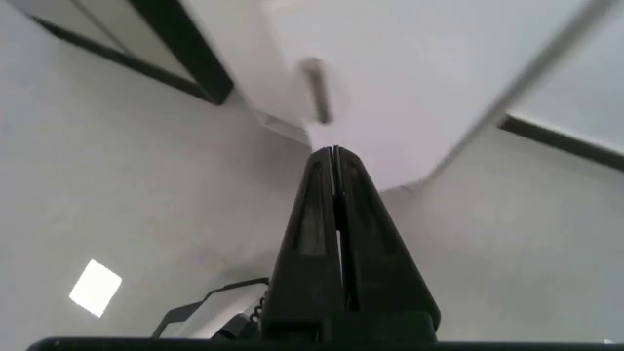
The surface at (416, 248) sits 0.822 meters from the camera.
